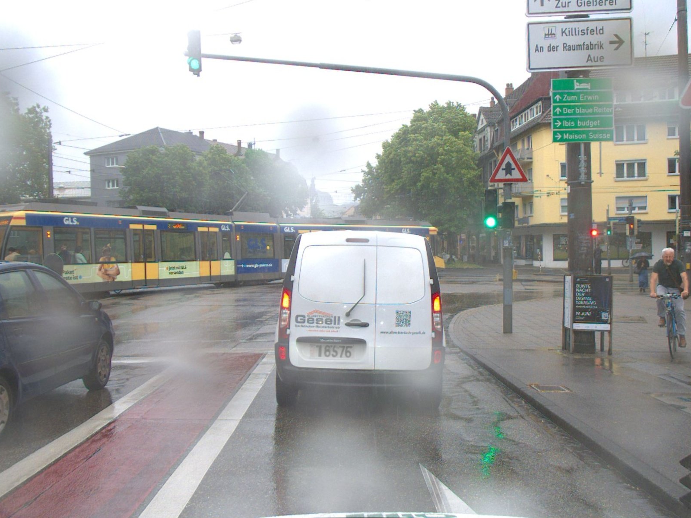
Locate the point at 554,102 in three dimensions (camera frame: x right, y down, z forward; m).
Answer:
(3.41, -2.44, 11.27)

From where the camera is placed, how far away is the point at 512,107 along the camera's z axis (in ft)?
38.6

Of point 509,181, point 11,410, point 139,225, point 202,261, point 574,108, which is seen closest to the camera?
point 11,410

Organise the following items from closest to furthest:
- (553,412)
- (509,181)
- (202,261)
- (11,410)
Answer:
(11,410)
(553,412)
(509,181)
(202,261)

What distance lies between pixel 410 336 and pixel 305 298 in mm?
1084

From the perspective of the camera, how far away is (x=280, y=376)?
682 cm

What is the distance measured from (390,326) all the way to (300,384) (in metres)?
1.04

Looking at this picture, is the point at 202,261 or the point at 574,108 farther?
the point at 202,261

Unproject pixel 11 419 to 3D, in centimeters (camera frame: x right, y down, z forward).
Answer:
(-278, 127, 588)

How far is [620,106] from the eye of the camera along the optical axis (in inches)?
446

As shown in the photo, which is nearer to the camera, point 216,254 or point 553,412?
point 553,412

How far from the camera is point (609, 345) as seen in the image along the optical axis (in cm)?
1188

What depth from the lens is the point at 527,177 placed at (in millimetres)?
14627

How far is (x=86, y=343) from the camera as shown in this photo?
7.45 meters

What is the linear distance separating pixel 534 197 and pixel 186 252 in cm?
2119

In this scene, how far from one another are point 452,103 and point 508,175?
321 cm

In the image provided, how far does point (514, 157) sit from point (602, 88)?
356 cm

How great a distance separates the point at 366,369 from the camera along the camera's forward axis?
6.79 m

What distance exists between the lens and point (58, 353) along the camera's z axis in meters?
6.65

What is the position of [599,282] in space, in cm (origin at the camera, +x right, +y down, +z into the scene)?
(422, 38, 1147)

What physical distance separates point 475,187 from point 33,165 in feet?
155

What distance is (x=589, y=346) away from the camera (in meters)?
11.5

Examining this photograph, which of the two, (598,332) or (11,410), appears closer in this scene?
(11,410)
